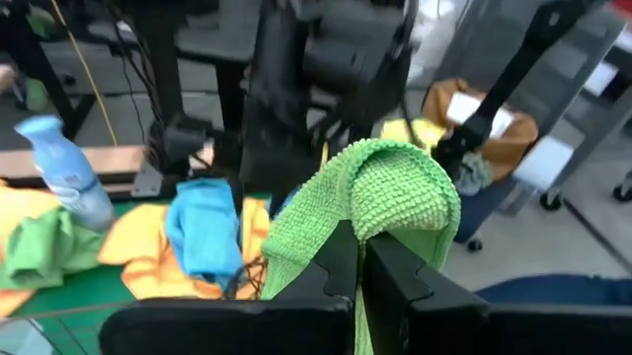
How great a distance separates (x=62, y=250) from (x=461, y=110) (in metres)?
1.13

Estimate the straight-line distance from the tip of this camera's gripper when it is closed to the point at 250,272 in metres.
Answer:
0.37

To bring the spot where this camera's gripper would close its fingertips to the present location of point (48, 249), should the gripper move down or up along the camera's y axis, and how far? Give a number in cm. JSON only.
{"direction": "down", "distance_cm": 7.8}

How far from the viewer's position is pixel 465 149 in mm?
684

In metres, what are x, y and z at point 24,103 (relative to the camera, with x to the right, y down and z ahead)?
(-1.891, -0.500, 2.031)

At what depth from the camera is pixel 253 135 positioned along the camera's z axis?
284 millimetres

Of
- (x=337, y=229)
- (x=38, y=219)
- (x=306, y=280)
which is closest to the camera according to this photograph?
(x=306, y=280)

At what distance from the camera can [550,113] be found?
105.0 centimetres

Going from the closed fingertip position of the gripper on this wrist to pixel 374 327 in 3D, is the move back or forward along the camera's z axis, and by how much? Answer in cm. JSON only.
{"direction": "back", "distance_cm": 3.0}

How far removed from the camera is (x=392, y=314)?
6.5cm

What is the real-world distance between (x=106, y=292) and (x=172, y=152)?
0.798 feet

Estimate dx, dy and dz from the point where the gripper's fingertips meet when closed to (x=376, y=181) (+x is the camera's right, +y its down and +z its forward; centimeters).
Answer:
(0.8, -1.9, -0.7)

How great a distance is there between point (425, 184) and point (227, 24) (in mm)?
1013

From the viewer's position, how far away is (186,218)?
1.779 feet

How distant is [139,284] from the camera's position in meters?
0.50

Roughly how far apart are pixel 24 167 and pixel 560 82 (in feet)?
4.79

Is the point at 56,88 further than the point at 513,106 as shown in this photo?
Yes

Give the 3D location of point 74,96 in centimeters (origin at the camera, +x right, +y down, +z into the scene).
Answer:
(-167.7, -58.2, 217.0)

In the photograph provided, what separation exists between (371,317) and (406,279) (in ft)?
0.08

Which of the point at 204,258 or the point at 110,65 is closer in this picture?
the point at 204,258

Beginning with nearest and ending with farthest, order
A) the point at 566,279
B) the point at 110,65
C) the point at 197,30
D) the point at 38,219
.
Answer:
the point at 38,219 → the point at 566,279 → the point at 197,30 → the point at 110,65

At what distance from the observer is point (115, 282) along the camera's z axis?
0.51 metres

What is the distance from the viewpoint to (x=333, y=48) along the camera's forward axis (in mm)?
225

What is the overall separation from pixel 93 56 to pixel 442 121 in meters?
2.80

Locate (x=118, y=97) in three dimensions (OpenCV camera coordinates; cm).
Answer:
(-142.6, -59.5, 224.9)

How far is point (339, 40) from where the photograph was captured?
223 mm

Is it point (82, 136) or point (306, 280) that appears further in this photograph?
point (82, 136)
